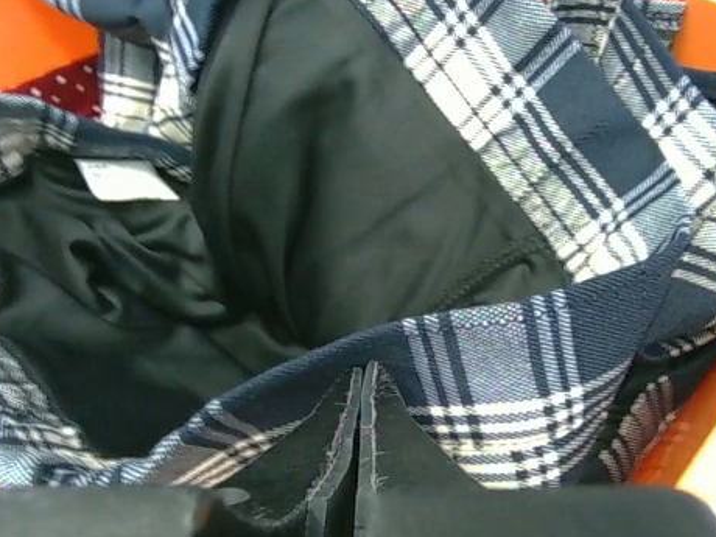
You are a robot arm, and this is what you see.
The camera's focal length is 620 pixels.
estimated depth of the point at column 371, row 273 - 21 centimeters
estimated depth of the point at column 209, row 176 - 22 centimeters
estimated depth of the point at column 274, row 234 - 22 centimeters
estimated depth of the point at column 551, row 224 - 19 centimeters
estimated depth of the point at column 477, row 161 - 20 centimeters
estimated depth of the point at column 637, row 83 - 19 centimeters
